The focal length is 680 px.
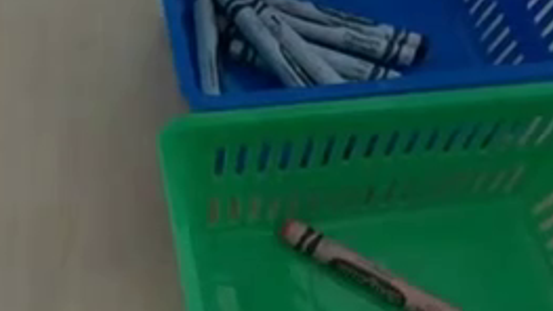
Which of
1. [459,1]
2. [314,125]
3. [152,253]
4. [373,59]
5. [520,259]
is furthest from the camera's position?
[459,1]

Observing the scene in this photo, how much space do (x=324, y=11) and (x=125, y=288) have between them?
14.3cm

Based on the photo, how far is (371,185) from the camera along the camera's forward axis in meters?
0.239

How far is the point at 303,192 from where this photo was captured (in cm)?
23.4

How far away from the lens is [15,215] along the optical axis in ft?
0.757

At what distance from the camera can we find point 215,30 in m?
0.272

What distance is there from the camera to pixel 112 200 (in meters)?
0.241

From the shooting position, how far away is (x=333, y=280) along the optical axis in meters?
0.237

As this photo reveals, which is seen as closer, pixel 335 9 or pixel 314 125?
pixel 314 125

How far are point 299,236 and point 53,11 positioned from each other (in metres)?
0.142

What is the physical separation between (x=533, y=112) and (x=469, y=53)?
0.257ft

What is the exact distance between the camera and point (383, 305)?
0.773ft

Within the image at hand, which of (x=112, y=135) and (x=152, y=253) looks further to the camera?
(x=112, y=135)

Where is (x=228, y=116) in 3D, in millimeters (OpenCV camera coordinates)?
(-15, -11, 200)

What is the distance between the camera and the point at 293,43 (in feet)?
0.894

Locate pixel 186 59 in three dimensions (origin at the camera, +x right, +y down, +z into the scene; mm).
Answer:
(-28, -28, 209)

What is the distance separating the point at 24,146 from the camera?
0.247 metres

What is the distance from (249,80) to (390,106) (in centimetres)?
8.1

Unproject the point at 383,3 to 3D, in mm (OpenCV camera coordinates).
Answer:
(45, -65, 314)

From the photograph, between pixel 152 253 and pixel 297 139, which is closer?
pixel 297 139

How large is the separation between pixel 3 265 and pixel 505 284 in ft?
0.577

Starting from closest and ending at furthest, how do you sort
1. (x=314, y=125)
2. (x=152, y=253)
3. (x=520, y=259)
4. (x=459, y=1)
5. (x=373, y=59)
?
(x=314, y=125), (x=152, y=253), (x=520, y=259), (x=373, y=59), (x=459, y=1)

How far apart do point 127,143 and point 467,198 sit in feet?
0.418
